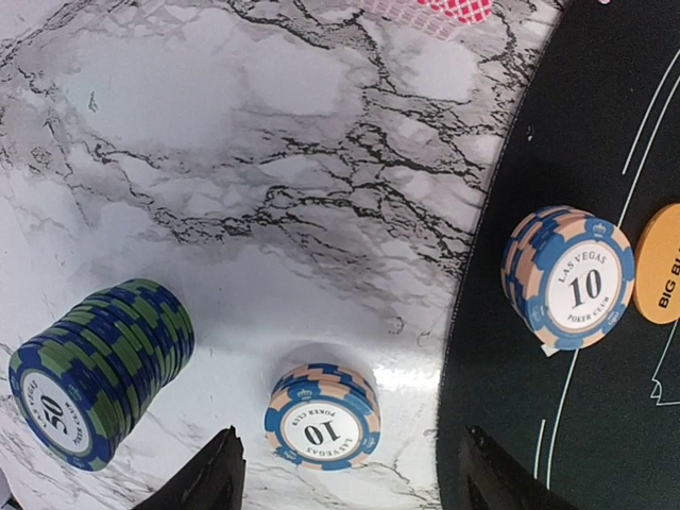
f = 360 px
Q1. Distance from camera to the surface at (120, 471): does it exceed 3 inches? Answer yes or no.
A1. Yes

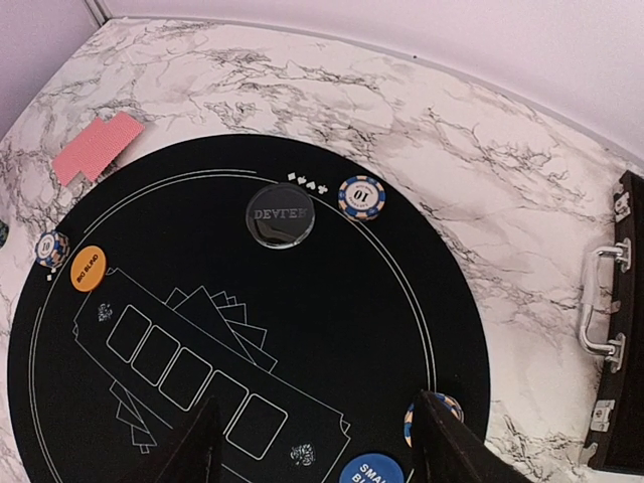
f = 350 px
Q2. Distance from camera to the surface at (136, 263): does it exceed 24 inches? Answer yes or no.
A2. No

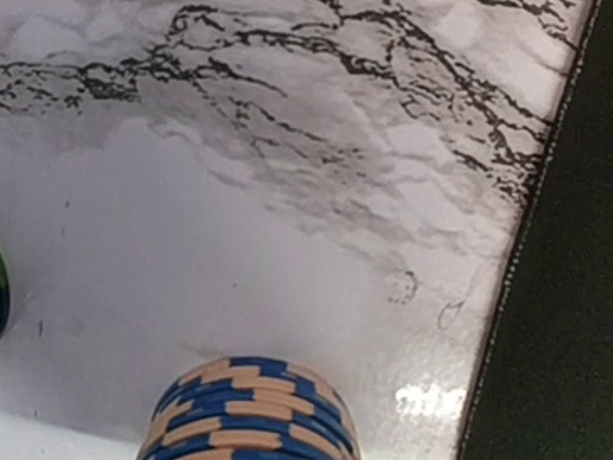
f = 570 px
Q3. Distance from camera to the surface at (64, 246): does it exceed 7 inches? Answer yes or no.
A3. No

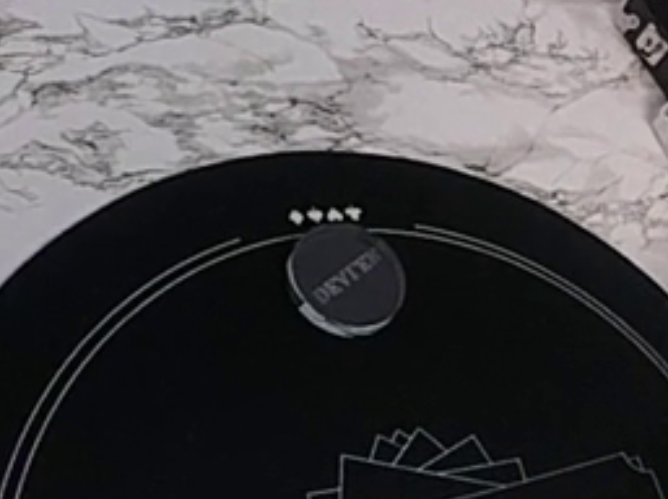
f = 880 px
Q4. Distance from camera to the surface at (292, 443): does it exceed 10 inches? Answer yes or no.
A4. Yes

